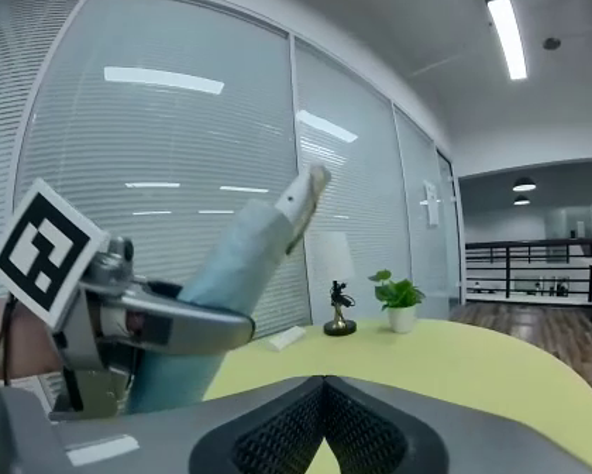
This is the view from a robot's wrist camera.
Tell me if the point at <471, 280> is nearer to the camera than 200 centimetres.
Nope.

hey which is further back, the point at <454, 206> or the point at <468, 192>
The point at <468, 192>.

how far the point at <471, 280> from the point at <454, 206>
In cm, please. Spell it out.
One hundred forty-three centimetres.

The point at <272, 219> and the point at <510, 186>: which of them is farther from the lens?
The point at <510, 186>.

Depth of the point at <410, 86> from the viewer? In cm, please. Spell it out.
Two hundred sixteen centimetres.

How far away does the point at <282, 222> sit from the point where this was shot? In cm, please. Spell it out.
Eighteen centimetres.

